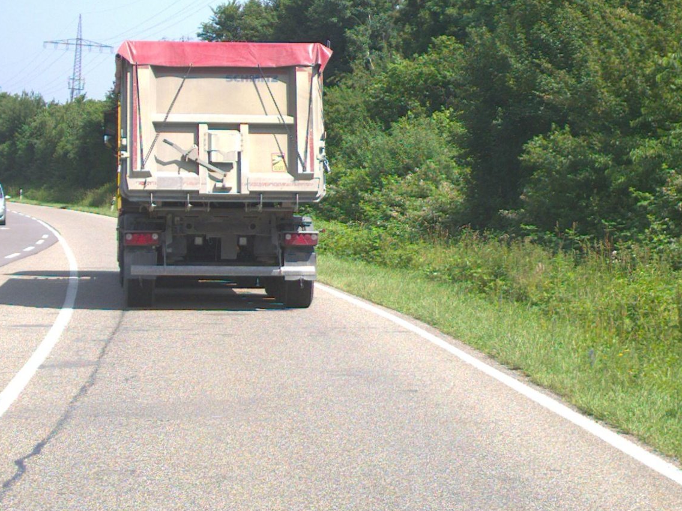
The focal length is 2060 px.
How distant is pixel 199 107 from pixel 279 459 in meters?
13.7

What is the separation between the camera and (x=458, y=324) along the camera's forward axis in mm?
23257

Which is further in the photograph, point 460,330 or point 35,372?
point 460,330

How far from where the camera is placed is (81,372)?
16.9m

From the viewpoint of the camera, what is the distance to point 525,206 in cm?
4110

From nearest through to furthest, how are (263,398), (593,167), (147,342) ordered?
(263,398) < (147,342) < (593,167)

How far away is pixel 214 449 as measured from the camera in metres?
12.2

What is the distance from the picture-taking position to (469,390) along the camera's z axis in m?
16.2

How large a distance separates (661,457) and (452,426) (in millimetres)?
1820

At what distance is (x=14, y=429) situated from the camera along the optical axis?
42.7ft

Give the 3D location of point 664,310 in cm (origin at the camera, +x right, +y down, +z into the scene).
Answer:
(363, 62, 2318)

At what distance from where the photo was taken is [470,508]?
1011 centimetres

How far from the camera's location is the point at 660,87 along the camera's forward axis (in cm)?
3841

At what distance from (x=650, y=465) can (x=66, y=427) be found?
3767mm

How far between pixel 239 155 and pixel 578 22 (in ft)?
60.3

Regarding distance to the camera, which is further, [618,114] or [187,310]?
[618,114]

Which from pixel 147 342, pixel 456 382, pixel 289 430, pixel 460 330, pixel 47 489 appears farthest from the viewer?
pixel 460 330

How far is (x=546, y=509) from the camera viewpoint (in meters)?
10.1

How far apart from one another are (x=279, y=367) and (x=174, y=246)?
786 cm

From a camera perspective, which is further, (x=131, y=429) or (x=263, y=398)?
(x=263, y=398)

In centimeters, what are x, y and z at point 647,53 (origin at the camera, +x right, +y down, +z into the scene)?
(582, -382, 3910)

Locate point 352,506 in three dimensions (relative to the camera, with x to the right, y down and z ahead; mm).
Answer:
(54, 1226, 10135)

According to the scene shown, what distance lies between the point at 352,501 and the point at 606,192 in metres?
28.0
